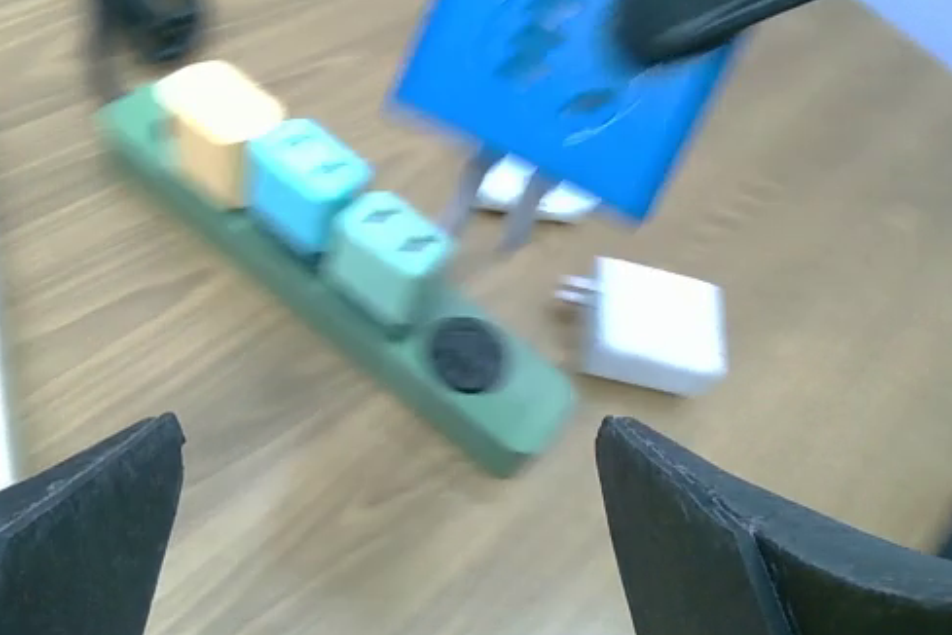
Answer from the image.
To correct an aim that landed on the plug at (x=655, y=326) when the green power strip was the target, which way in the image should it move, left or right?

left

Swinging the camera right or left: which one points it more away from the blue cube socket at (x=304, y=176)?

right

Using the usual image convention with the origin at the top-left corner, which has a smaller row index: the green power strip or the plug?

the plug

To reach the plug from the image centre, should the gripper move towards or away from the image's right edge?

towards

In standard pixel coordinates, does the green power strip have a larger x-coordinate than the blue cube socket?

yes

